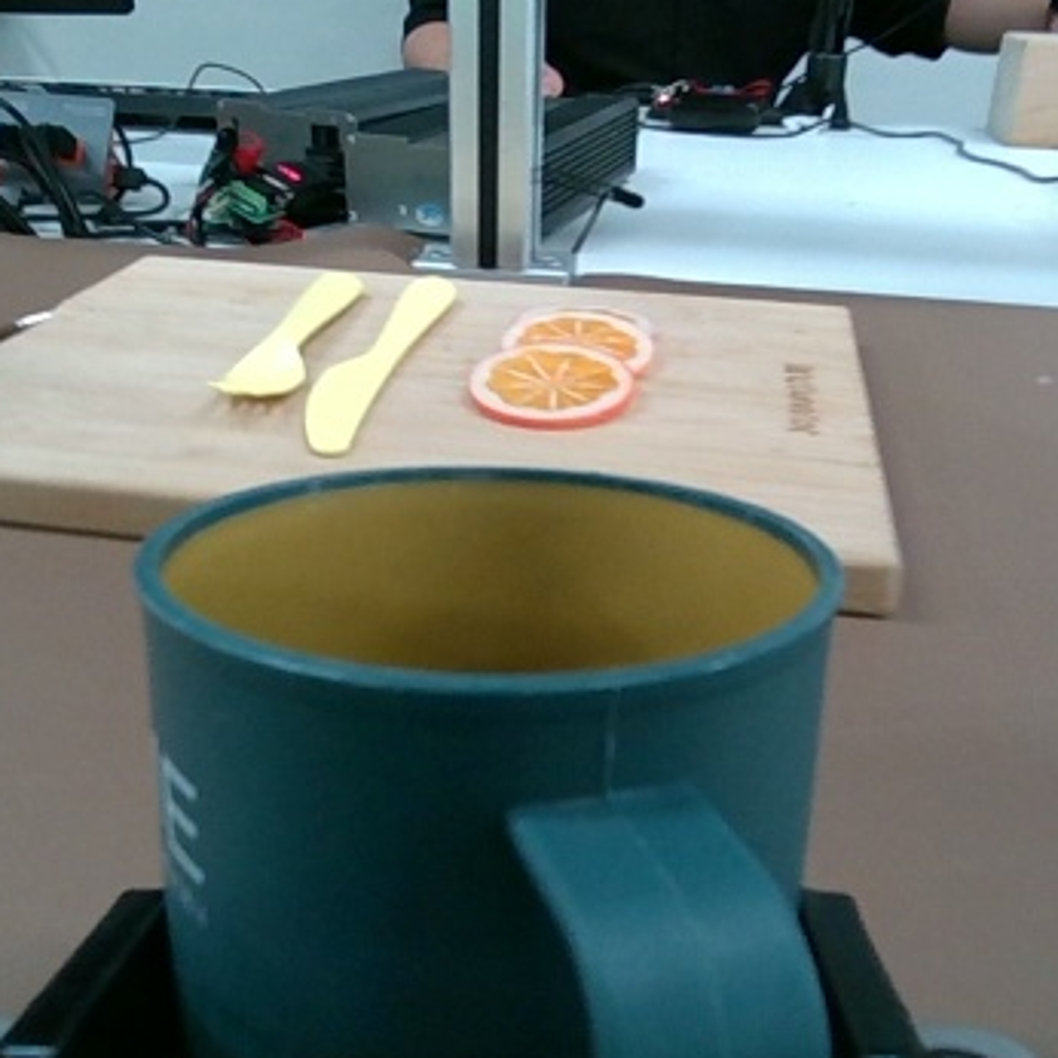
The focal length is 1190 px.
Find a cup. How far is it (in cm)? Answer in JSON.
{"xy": [484, 717], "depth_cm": 10.0}
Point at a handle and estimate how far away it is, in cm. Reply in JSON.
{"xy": [689, 952], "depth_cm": 9.4}
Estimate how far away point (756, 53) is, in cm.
128.6
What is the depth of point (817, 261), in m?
0.69
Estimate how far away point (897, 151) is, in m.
1.04
